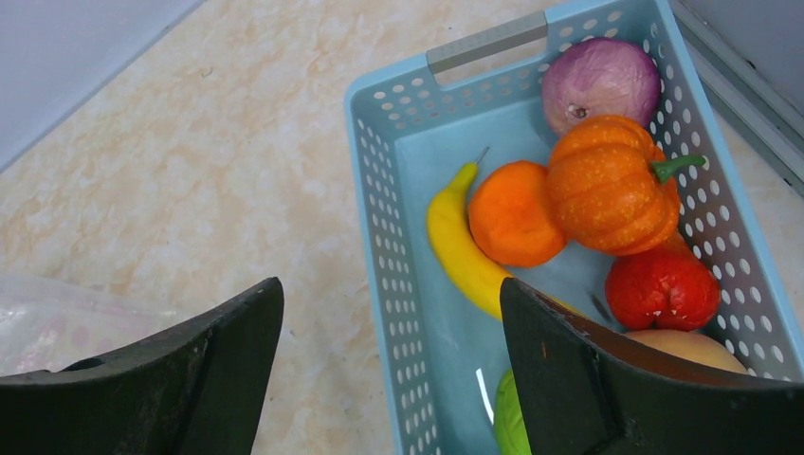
### Hey, could you tell me where the small pumpkin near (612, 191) sits relative to the gripper camera? Give me x, y, z in inches, with the axes defined as x right, y down, z forward.
(4.3, -0.8, 8.4)

### From the gripper's fingertips, what is the position of the yellow banana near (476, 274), in inches? Axes: x right, y down, z forward.
(2.2, 0.4, 5.4)

